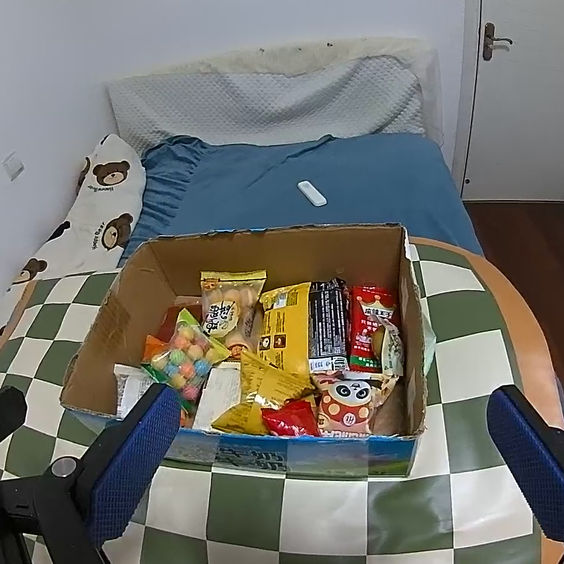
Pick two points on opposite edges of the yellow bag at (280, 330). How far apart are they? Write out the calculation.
Actual span ≈ 5.3 cm
Edges: (262, 330), (308, 330)
Apparent span = 308 - 262 = 46 px
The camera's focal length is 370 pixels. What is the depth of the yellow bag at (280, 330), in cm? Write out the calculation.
Distance = focal length × actual span / apparent span = 370 × 5.3 / 46 = 42.6 cm
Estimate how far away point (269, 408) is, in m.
0.31
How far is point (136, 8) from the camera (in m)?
1.18
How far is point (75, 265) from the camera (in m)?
1.06
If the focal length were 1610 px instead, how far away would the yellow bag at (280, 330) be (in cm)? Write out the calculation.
Distance = focal length × actual span / apparent span = 1610 × 5.3 / 46 = 185.5 cm
